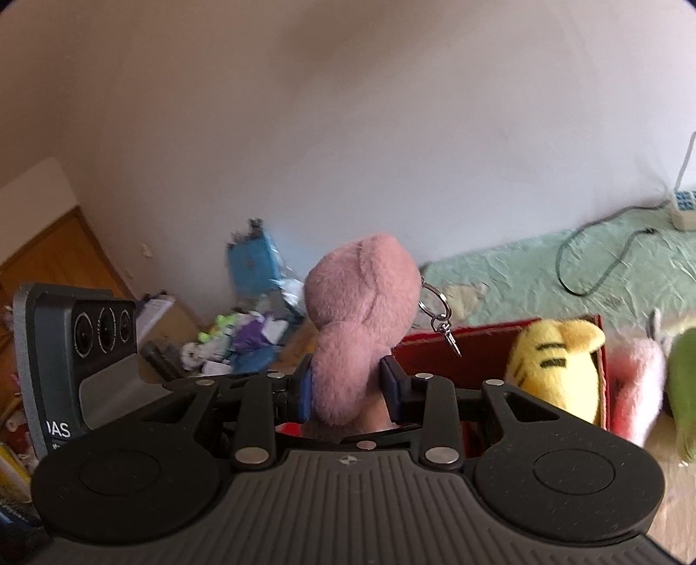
point x=259, y=74 vs point x=264, y=397 farther	Point x=259, y=74.
point x=145, y=153 z distance from camera	106.6 cm.
point x=122, y=117 camera distance	100.5 cm.
distance camera to point x=182, y=343	117.3 cm.
camera-to-point x=98, y=189 distance	151.2 cm.
est. distance point x=145, y=153 to point x=264, y=397	140.1 cm.
true distance point x=122, y=117 to point x=612, y=192	166.9 cm.
